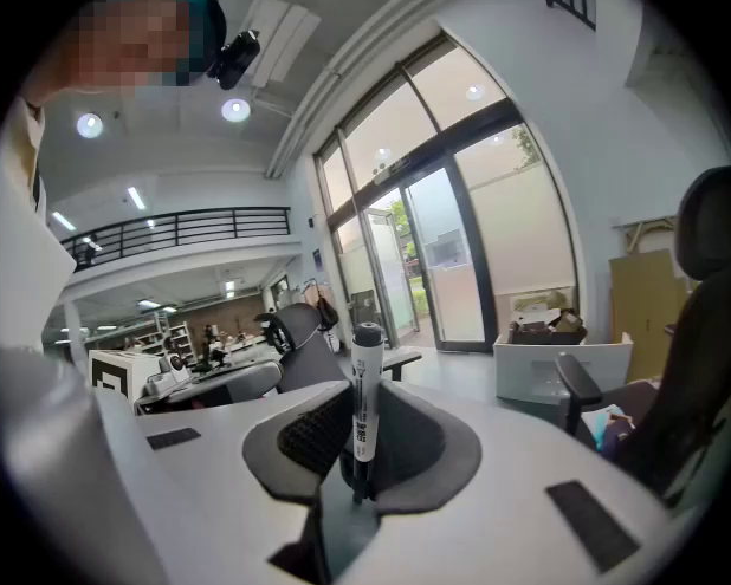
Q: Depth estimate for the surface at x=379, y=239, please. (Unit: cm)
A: That's 285.8 centimeters.
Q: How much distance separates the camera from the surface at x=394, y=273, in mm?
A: The surface at x=394, y=273 sits about 2917 millimeters away.
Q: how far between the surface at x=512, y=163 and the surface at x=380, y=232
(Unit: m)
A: Roughly 2.044 meters in a straight line.
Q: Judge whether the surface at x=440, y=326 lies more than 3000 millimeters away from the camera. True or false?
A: False
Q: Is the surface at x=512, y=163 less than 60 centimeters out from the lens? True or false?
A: False
